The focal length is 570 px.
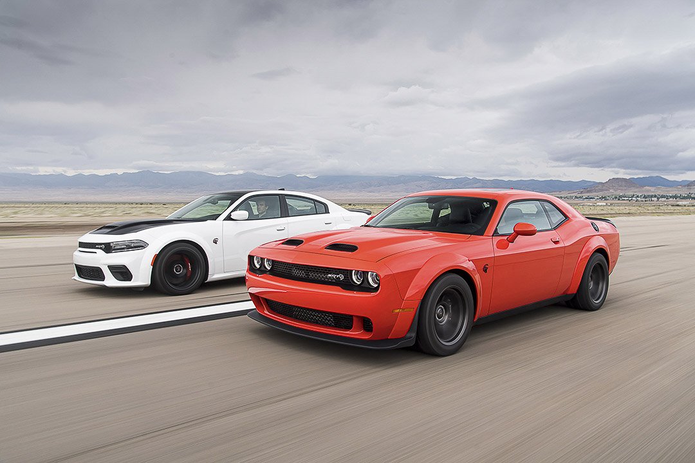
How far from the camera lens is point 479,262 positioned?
16.1 ft

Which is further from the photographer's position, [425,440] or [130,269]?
[130,269]

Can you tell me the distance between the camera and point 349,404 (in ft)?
11.8

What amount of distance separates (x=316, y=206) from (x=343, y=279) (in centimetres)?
485

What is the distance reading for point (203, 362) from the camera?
443 centimetres

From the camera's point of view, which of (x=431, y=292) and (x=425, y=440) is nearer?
(x=425, y=440)

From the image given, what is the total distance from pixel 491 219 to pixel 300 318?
2081 mm

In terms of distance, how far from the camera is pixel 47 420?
10.8 ft

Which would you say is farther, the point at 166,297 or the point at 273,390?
the point at 166,297

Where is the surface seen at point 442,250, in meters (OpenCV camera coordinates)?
(0.78, 0.16, 4.70)

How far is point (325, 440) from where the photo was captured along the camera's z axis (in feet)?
10.0

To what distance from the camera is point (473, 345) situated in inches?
197

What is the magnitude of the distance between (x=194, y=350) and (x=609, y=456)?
3196 mm

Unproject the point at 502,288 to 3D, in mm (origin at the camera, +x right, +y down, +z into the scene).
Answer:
(1401, 513, 5156)

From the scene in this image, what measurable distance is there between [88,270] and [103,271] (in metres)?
0.35

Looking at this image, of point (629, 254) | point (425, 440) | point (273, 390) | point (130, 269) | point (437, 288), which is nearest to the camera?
point (425, 440)

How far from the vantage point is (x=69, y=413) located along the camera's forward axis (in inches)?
133

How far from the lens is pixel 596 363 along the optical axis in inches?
178

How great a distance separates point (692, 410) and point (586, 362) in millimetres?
1039

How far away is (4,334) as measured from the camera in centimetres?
524

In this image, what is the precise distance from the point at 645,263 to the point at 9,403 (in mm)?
10799

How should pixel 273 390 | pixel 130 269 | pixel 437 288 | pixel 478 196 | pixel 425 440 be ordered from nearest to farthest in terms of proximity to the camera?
pixel 425 440 < pixel 273 390 < pixel 437 288 < pixel 478 196 < pixel 130 269

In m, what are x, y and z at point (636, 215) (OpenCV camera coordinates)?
(22.52, -1.28, 44.62)
